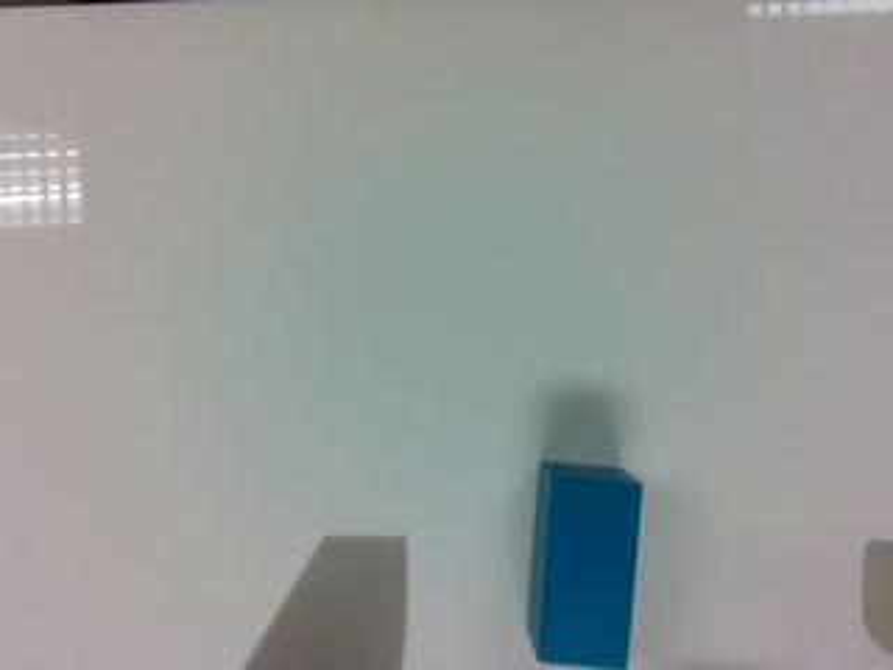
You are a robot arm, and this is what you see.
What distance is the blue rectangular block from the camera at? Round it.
Estimated at 27 cm.

